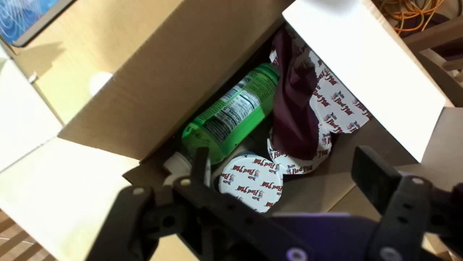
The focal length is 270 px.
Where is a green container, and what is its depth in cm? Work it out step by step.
Position in the image: (217, 129)
Opposite edges: (221, 98), (250, 132)
Apparent span = sqrt((250 - 221)^2 + (132 - 98)^2) = 45 px
Actual span ≈ 5.9 cm
Distance from the camera = focal length * actual span / apparent span = 270 * 5.9 / 45 = 35.4 cm
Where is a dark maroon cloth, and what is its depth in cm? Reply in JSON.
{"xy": [294, 140], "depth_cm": 37.8}
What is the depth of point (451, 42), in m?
0.67
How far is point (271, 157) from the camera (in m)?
0.41
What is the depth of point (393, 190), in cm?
12.5
